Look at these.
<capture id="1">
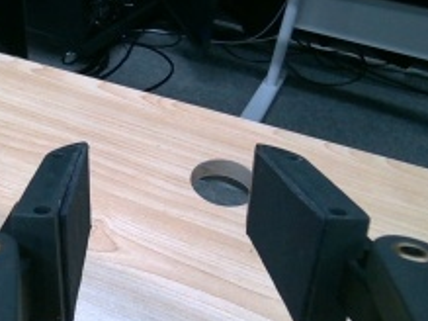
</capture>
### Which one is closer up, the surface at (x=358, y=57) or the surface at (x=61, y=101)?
The surface at (x=61, y=101) is the nearer one.

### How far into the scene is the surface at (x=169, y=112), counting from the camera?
The surface at (x=169, y=112) sits about 37.7 cm away.

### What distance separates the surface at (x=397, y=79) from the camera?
180.9 cm.

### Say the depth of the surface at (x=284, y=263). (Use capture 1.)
The surface at (x=284, y=263) sits about 9.3 cm away.

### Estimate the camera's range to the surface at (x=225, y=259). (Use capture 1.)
The camera is 26.9 cm from the surface at (x=225, y=259).

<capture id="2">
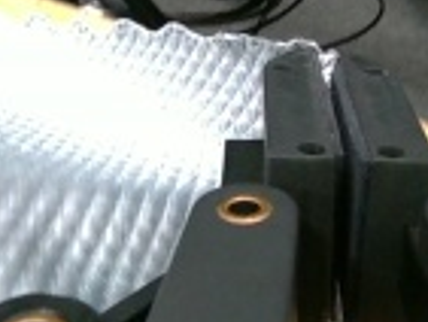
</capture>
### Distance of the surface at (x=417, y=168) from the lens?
The camera is 7.7 cm from the surface at (x=417, y=168).

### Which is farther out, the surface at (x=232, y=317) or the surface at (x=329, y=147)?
I think the surface at (x=329, y=147).

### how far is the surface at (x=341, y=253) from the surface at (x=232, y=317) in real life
The distance is about 3.1 cm.

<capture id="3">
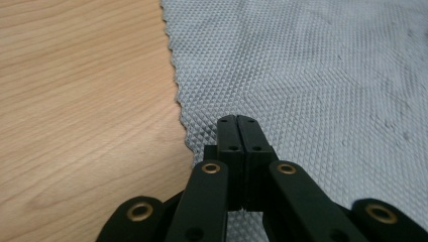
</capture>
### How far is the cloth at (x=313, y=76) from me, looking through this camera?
Close to 17.9 cm.

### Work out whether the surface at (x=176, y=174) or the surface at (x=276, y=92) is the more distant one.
Farther: the surface at (x=276, y=92)

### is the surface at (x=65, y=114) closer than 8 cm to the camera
nope

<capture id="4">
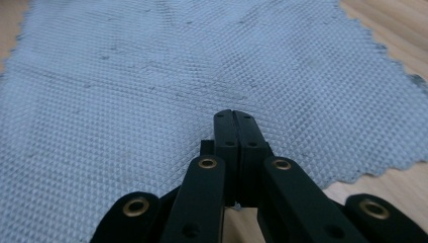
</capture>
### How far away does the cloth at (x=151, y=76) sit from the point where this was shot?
Approximately 17.2 cm.

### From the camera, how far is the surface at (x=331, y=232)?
Somewhere near 5.0 cm.

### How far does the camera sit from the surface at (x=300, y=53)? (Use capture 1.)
About 188.1 cm from the camera.

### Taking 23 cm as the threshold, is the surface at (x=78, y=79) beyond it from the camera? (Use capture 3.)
nope

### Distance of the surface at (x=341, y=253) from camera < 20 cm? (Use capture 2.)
yep

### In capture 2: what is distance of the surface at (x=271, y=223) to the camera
Approximately 7.0 cm.

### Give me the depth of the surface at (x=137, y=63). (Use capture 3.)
16.2 cm, roughly.

